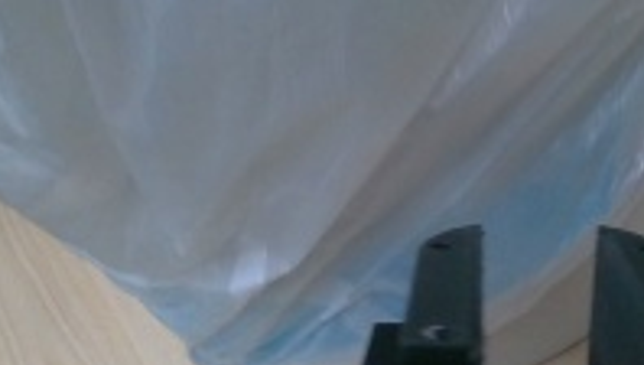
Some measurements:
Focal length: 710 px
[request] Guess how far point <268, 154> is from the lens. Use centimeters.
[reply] Depth: 13.7 centimeters.
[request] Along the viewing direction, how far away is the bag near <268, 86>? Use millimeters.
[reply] Maybe 127 millimeters.
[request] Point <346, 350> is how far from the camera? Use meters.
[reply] 0.200 meters from the camera.
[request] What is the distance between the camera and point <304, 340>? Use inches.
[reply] It's 7.8 inches away.
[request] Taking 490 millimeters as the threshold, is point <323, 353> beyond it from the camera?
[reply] No
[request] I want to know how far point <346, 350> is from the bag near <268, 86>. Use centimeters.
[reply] Around 9.8 centimeters.
